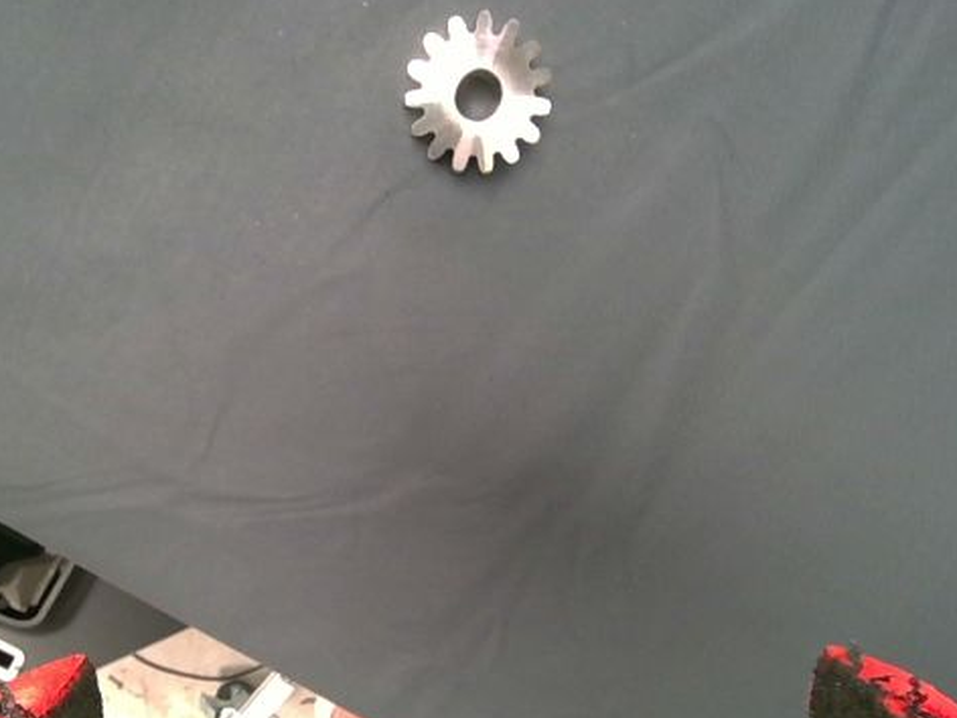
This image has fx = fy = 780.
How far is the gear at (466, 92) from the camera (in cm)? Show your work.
True size ~ 4.3 cm
Edge pixels: (408, 92), (534, 92)
Size in the image = 534 - 408 = 126 px
Distance from the camera = focal length * true size / size in the image = 780 * 4.3 / 126 = 26.6 cm
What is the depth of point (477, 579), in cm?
36.2
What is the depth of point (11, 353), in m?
0.316
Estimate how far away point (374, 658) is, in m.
0.379
